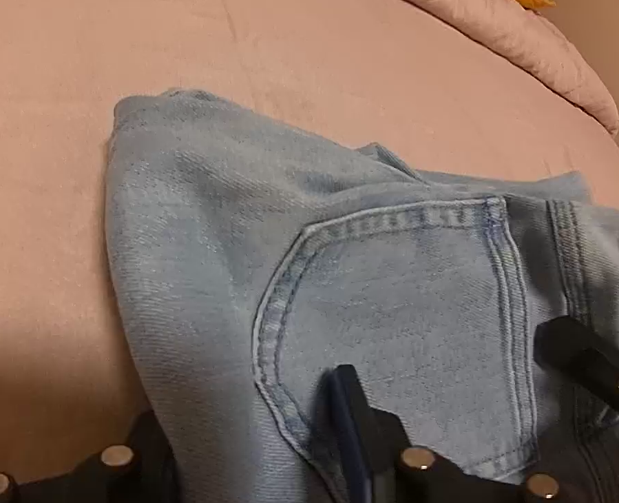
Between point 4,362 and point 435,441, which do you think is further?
point 435,441

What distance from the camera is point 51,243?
117 mm

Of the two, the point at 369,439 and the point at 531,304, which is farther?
the point at 531,304

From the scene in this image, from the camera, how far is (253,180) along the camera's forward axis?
0.414ft

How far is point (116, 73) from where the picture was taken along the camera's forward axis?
17.2 cm

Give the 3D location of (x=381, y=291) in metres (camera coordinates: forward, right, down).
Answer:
(0.128, 0.022, 0.012)

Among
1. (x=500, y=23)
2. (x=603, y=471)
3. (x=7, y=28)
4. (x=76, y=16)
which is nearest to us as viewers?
(x=603, y=471)

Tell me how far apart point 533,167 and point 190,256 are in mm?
332

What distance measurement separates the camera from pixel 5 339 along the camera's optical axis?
0.312 feet

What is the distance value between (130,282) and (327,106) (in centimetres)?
16.5

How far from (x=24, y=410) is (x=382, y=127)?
0.230 m

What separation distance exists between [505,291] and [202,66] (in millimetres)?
179

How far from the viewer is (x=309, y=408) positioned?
0.111m

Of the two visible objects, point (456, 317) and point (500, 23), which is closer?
point (456, 317)

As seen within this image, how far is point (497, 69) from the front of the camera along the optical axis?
46.7cm

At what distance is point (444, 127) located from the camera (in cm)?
28.7

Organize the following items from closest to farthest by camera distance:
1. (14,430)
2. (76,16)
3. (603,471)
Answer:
(14,430), (603,471), (76,16)

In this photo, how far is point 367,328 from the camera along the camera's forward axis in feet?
0.409

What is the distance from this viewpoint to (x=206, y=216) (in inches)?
4.77

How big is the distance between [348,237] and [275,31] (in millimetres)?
198

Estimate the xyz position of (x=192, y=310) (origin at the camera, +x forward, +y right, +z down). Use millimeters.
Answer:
(105, -30, 15)

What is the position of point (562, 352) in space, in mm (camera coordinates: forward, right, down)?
(129, 92, 35)
